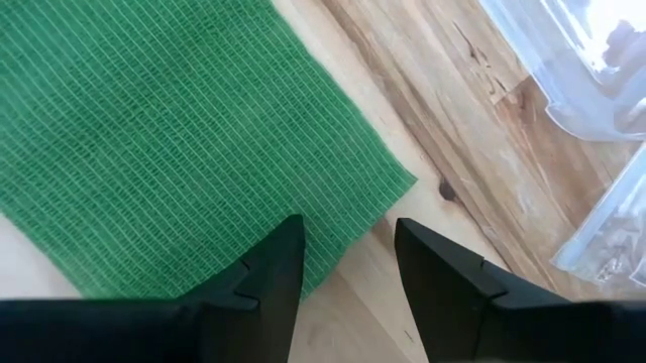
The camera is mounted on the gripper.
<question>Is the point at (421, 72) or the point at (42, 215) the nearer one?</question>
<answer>the point at (42, 215)</answer>
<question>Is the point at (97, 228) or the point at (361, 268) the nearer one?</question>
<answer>the point at (97, 228)</answer>
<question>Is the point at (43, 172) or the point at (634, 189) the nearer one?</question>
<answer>the point at (43, 172)</answer>
